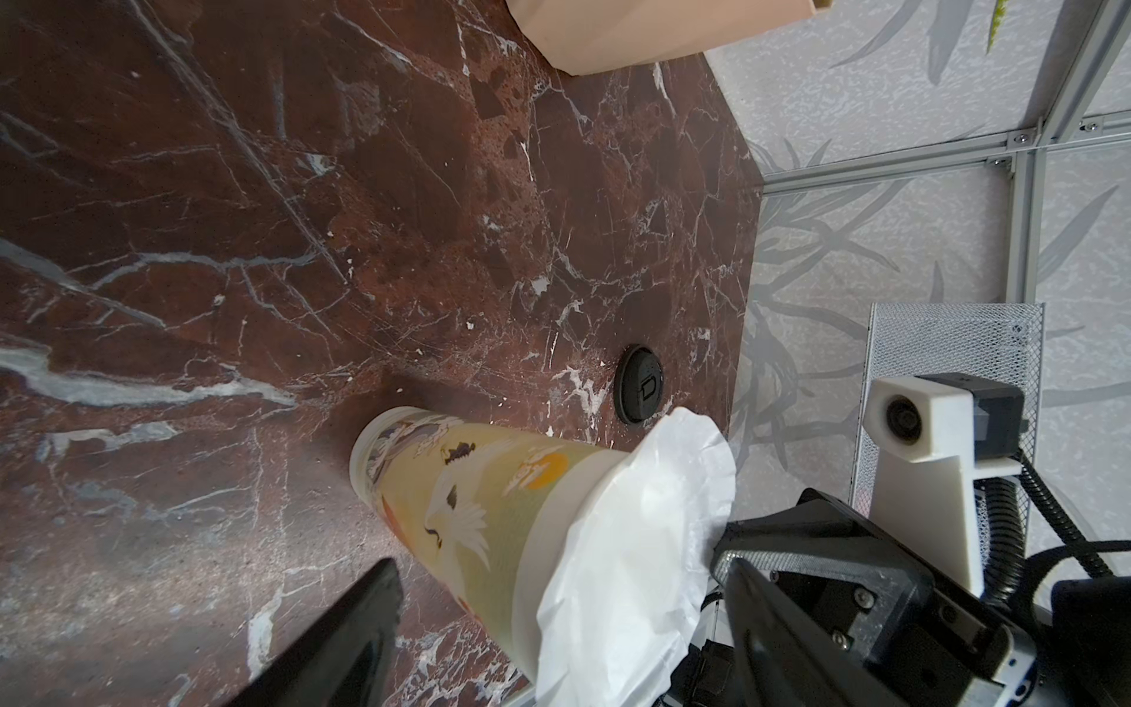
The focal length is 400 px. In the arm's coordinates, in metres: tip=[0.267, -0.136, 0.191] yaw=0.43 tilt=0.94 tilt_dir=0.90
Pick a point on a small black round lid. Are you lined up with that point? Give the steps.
Small black round lid: pixel (640, 385)
Spot straight below the gripper: (299, 433)
Gap right in the picture ≈ 0.319 m
Gap up in the picture ≈ -0.017 m, ignoring height (the point only appears above the landing spot because of the viewpoint)
Picture right, in the arm's axes = (cos(yaw), sin(yaw)) = (cos(0.43), sin(0.43)) = (0.909, 0.417)
Picture up, in the arm's axes = (-sin(yaw), cos(yaw)) = (-0.417, 0.909)
Move = gap right × picture right + gap up × picture up = 0.319 × (0.909, 0.417) + (-0.017) × (-0.417, 0.909) = (0.297, 0.118) m
New position = tip + move = (0.267, -0.136) + (0.297, 0.118) = (0.564, -0.018) m
Distance to move = √(0.297² + 0.118²) = 0.320 m
Lined up (within 0.02 m)? 0.320 ≥ 0.02, so no
